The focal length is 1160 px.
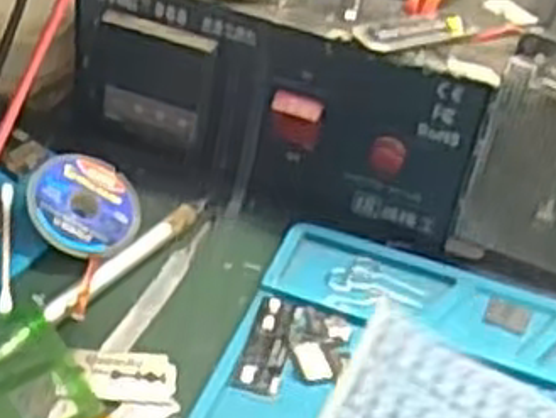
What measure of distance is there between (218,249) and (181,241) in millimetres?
15

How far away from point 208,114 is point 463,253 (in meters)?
0.111

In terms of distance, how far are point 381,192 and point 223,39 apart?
0.083 m

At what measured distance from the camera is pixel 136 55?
454mm

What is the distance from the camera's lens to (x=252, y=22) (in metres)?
0.432

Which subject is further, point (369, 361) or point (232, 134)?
point (232, 134)

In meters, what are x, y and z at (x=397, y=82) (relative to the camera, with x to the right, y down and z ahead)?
(0.041, -0.045, 0.421)

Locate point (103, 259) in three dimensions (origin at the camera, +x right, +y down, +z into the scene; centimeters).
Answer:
(-6.6, 1.9, 43.7)

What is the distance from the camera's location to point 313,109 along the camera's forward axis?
1.429ft

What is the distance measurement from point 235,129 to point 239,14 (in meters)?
0.047

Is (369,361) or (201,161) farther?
(201,161)

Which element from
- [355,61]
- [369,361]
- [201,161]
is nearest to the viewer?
[369,361]

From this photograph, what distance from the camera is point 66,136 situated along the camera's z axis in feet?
1.602

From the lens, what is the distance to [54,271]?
0.438 meters

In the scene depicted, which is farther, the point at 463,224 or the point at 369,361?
the point at 463,224

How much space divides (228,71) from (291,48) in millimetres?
27

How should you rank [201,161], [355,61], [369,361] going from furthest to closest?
[201,161] > [355,61] > [369,361]

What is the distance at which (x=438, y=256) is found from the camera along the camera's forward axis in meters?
0.460

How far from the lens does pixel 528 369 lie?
423mm

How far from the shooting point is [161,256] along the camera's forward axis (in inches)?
17.64

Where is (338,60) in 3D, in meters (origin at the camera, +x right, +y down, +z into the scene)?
(0.021, -0.054, 0.426)

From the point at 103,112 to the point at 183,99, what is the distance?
40mm

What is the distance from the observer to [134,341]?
0.417 metres
